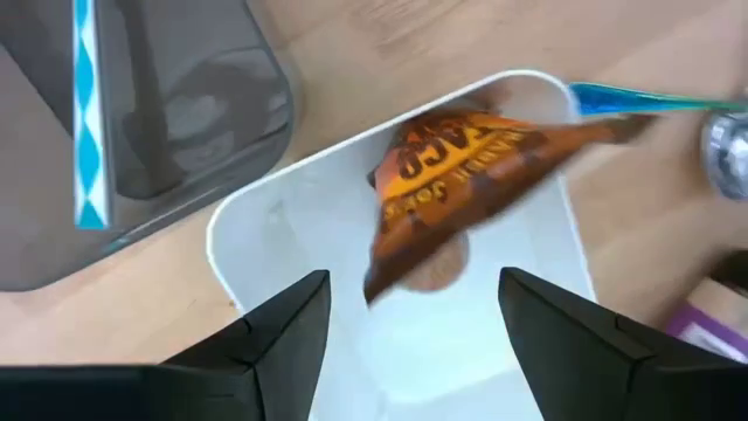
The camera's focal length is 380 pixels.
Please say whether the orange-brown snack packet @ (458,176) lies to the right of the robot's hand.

yes

